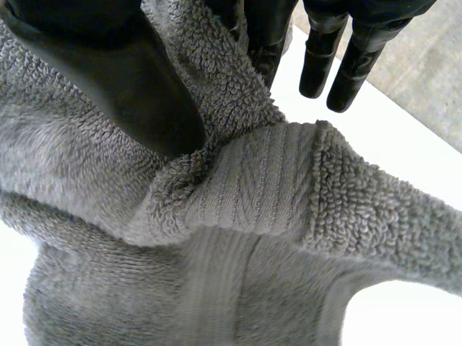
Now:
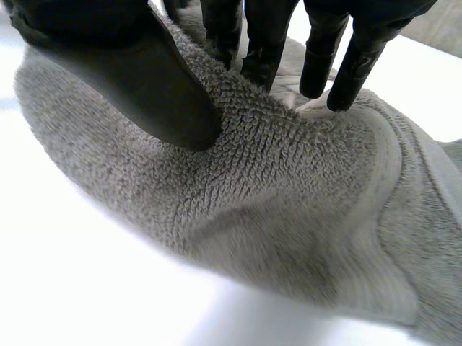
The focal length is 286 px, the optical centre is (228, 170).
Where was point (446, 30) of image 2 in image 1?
[404, 87]
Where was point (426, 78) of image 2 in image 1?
[379, 131]
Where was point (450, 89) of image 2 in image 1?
[396, 146]
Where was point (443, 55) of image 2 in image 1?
[398, 109]
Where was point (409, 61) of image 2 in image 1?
[368, 110]
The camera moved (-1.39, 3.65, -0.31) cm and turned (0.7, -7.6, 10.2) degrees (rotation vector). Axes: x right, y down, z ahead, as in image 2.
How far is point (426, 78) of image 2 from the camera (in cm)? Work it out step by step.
In image 1: (379, 131)
Lens distortion: small
With the camera's turn undone = (379, 131) rotated by (-0.7, 7.6, -10.2) degrees = (421, 100)
Parallax in y = 100 - 78 = 22 px
Pixels from centre = 100 - 170 = -70 px
Depth = (focal length * move down - pixels from centre * move ahead) / parallax = (286 * 3.65 - (-70) * (-0.31)) / 22 = (1043.9 - 21.7) / 22 = 1022.2 / 22 = 46.5 cm
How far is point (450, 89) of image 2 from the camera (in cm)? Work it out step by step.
In image 1: (396, 146)
Lens distortion: small
With the camera's turn undone = (396, 146) rotated by (-0.7, 7.6, -10.2) degrees = (444, 112)
Parallax in y = 112 - 89 = 23 px
Pixels from centre = 112 - 170 = -58 px
Depth = (focal length * move down - pixels from centre * move ahead) / parallax = (286 * 3.65 - (-58) * (-0.31)) / 23 = (1043.9 - 17.98) / 23 = 1025.92 / 23 = 44.6 cm
